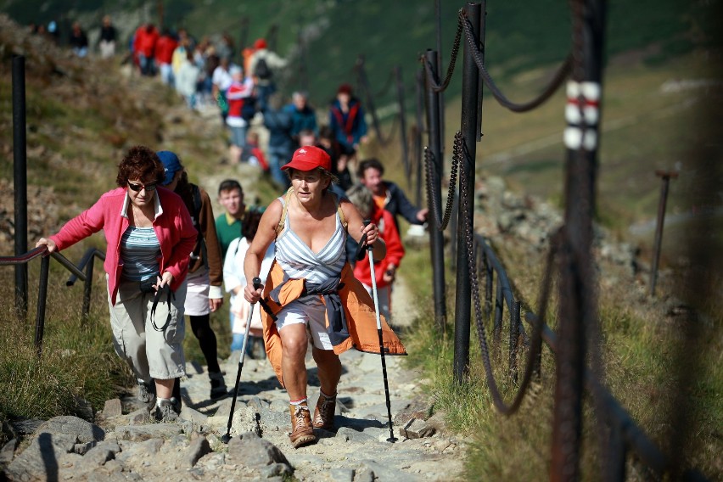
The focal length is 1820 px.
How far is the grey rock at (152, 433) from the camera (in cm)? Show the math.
Edge pixels: (114, 433), (181, 430)
Actual span ≈ 38.4 cm
Span in the image = √((181 − 114)² + (433 − 430)²) = 67 px
Distance = focal length × actual span ÷ span in the image = 1820 × 38.4 ÷ 67 = 1043.1 cm
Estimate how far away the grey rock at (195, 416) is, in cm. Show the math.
Edge pixels: (180, 412), (207, 419)
Actual span ≈ 18.1 cm
Span in the image = √((207 − 180)² + (419 − 412)²) = 28 px
Distance = focal length × actual span ÷ span in the image = 1820 × 18.1 ÷ 28 = 1176.5 cm
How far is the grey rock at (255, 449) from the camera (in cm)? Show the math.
Edge pixels: (228, 452), (282, 453)
Actual span ≈ 28.4 cm
Span in the image = √((282 − 228)² + (453 − 452)²) = 54 px
Distance = focal length × actual span ÷ span in the image = 1820 × 28.4 ÷ 54 = 957.2 cm
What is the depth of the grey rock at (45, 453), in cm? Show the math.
Edge pixels: (6, 475), (75, 437)
Actual span ≈ 40.7 cm
Span in the image = √((75 − 6)² + (475 − 437)²) = 79 px
Distance = focal length × actual span ÷ span in the image = 1820 × 40.7 ÷ 79 = 937.6 cm
